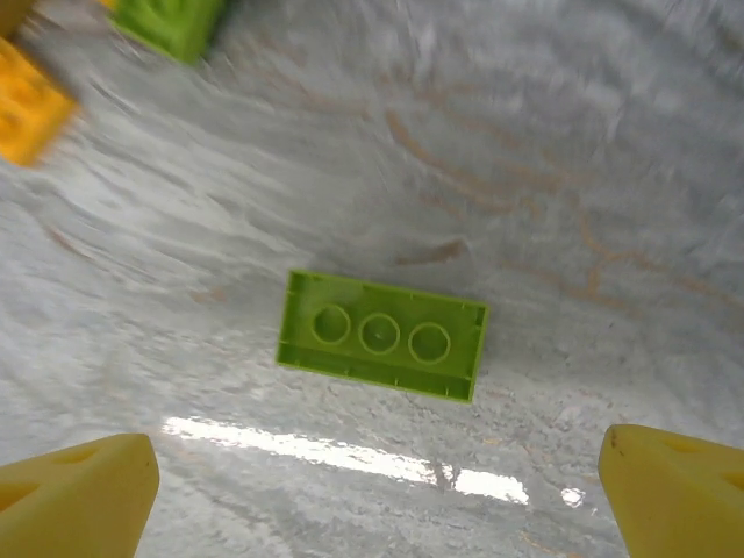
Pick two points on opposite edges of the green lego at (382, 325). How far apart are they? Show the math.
Actual span ≈ 3.2 cm
Edge pixels: (371, 382), (390, 288)
Span in the image = √((390 − 371)² + (382 − 288)²) = 96 px
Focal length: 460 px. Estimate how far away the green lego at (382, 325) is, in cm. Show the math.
Distance = focal length × actual span / span in the image = 460 × 3.2 / 96 = 15.3 cm
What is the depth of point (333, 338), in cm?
15.3
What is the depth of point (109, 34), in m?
0.163
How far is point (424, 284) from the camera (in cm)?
15.4
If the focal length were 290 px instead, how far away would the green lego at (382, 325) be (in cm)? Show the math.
Distance = focal length × actual span / span in the image = 290 × 3.2 / 96 = 9.7 cm
